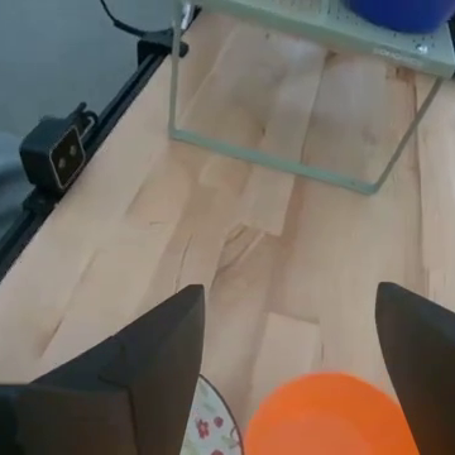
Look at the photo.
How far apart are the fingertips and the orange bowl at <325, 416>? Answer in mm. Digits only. 207
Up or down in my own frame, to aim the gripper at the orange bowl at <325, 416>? down
